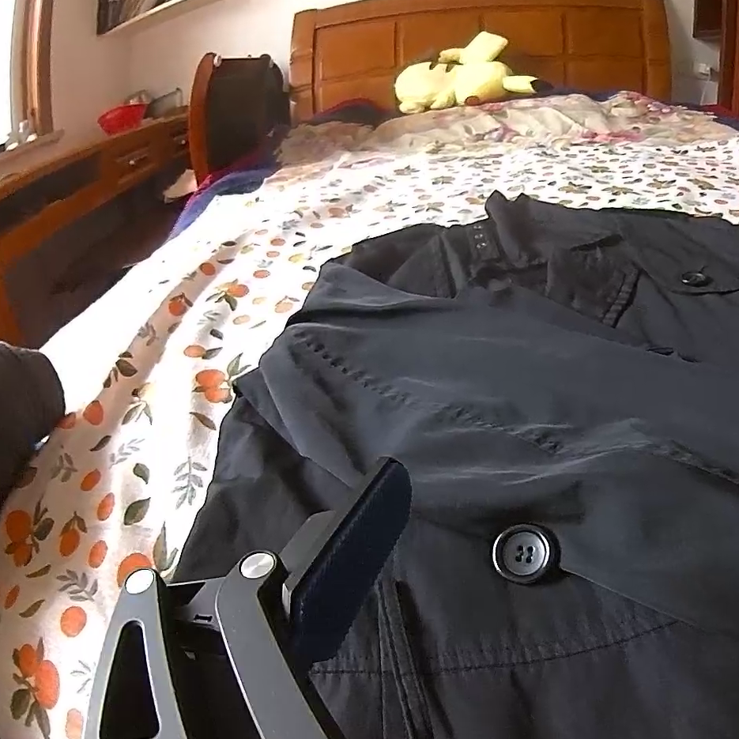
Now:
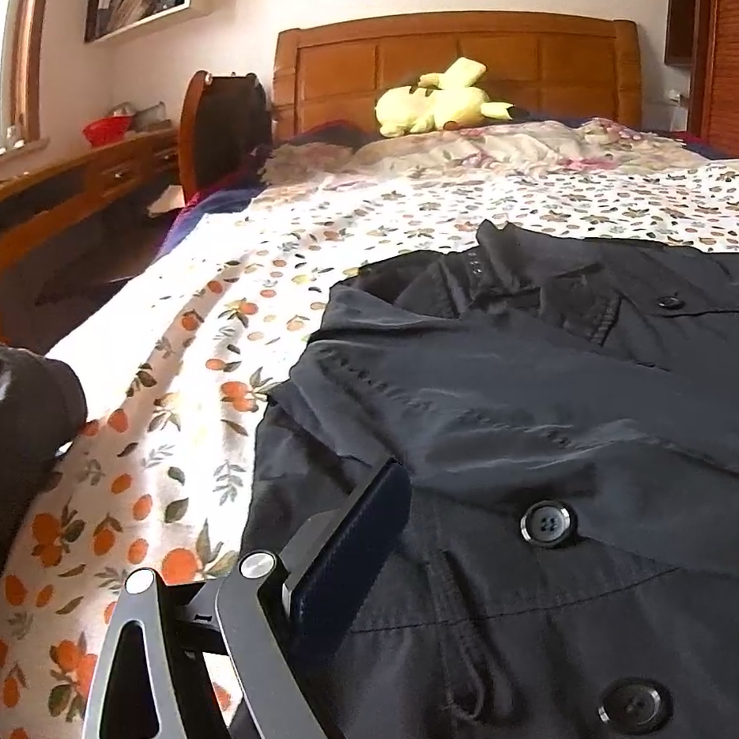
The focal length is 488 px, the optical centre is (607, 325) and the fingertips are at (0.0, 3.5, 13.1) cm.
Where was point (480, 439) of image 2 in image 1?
[458, 440]
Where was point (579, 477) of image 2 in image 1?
[565, 498]
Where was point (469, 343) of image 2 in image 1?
[462, 325]
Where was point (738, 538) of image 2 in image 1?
out of view
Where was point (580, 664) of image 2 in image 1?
[547, 738]
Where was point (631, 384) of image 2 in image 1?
[644, 374]
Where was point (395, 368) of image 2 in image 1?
[375, 354]
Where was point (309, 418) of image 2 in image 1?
[272, 412]
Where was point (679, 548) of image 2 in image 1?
[684, 592]
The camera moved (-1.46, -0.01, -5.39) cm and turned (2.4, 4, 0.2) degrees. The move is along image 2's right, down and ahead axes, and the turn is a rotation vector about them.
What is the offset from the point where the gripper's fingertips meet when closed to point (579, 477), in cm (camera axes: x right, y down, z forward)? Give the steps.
In image 1: (565, 498)
Lens distortion: small
With the camera's turn undone = (565, 498) rotated by (-2.4, -4, -0.2) degrees = (530, 523)
Shift in x = 530 − 579 = -49 px
Pixels from centre = 530 − 607 = -77 px
Depth = (focal length × move right − pixels from centre × move ahead) ÷ shift = (488 × (-1.46) − (-77) × (-5.39)) ÷ (-49) = (-712.48 − 415.03) ÷ (-49) = -1127.51 ÷ (-49) = 23.0 cm
Right of the camera ≈ -1.3 cm
Down from the camera ≈ 7.5 cm
From the fingertips = (right, down, depth) − fingertips = (-1.3, 7.5, 23.0) − (0.0, 3.5, 13.1) = (-1.3, 4.0, 9.9) cm
Between the fingers? no
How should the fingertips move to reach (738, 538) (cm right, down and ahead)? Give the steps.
In image 1: out of view, so can't triangulate
Estimated depth ≈ 18.9 cm
Right of the camera ≈ 5.6 cm
Down from the camera ≈ 9.1 cm
From the fingertips = (right, down, depth) − fingertips = (5.6, 9.1, 18.9) − (0.0, 3.5, 13.1) = (5.6, 5.6, 5.8) cm
Between the fingers? no
